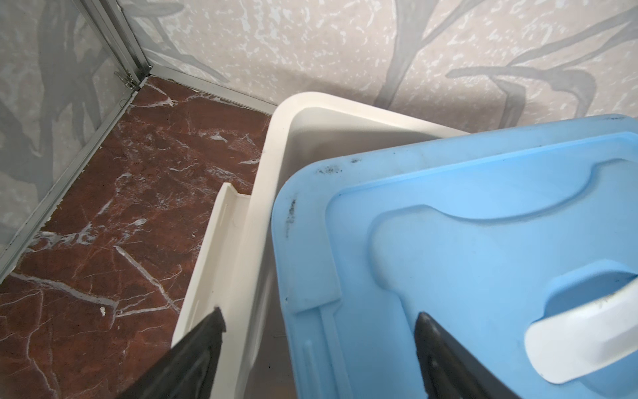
offset from gripper axis to the lid near (x=483, y=224) - right 10.2 cm; up 1.4 cm
the lid near (x=483, y=224) axial distance ahead of gripper - 5.1 cm
